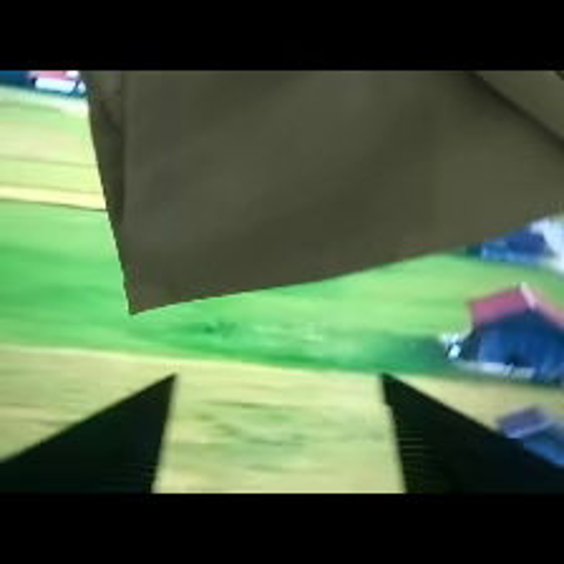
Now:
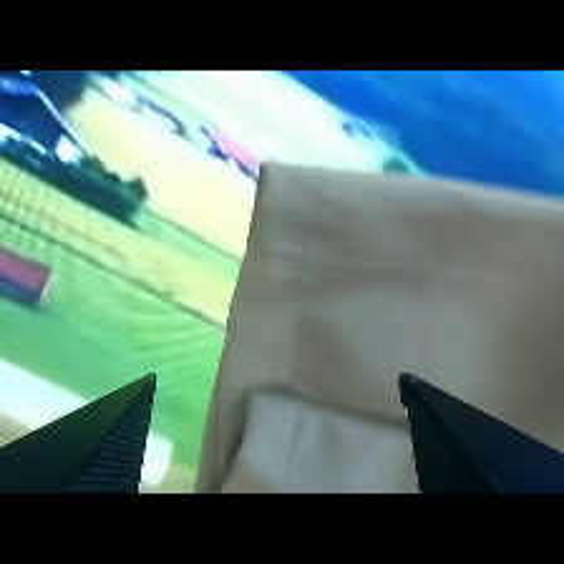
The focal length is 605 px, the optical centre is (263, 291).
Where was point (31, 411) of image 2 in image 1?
out of view
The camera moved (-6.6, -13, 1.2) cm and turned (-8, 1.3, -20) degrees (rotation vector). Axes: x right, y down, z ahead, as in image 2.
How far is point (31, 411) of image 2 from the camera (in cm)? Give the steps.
Match in image 1: out of view, so can't triangulate
Estimated depth ≈ 25.9 cm
